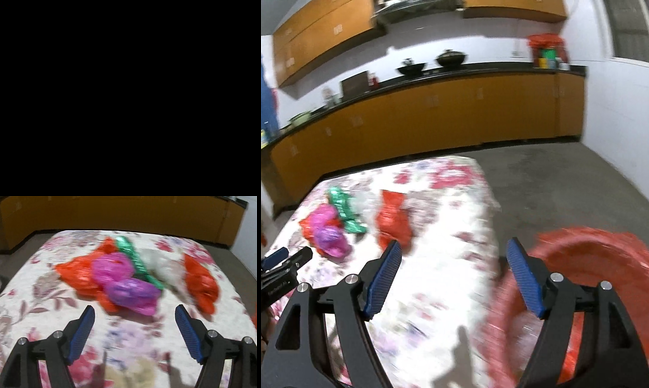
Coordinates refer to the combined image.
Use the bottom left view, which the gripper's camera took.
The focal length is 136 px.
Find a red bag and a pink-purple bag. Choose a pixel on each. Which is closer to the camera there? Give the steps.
Red bag: pixel (200, 280), depth ≈ 21.1 cm
Pink-purple bag: pixel (127, 284), depth ≈ 18.7 cm
Compare the depths: 18.7 < 21.1
Closer: pink-purple bag
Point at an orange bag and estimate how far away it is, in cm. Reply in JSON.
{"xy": [79, 273], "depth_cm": 21.2}
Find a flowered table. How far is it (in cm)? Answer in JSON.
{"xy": [132, 341], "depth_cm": 16.9}
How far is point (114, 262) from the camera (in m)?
0.214
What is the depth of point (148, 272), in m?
0.251
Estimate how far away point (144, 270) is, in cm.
24.1
